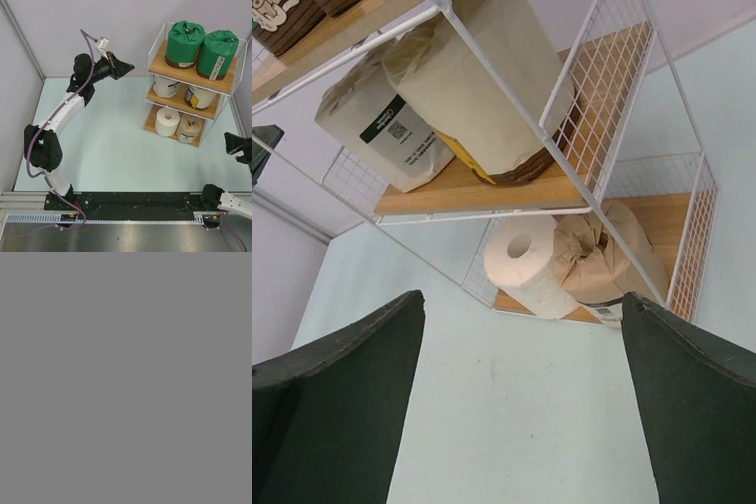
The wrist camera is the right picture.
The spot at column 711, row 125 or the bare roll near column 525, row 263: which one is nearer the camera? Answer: The bare roll near column 525, row 263
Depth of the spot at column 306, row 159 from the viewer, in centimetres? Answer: Roughly 97.7 centimetres
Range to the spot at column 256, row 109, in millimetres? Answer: Roughly 330 millimetres
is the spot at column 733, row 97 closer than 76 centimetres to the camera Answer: Yes
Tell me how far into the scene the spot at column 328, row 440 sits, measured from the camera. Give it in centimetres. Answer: Roughly 8.0 centimetres
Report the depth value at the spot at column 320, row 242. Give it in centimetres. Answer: Roughly 118.7 centimetres
